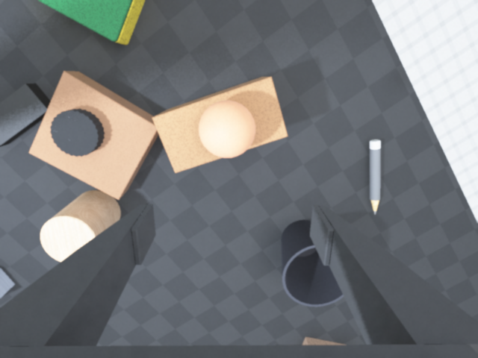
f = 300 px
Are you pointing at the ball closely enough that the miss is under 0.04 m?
Yes

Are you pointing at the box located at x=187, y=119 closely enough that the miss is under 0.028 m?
No

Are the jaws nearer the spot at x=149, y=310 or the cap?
The cap

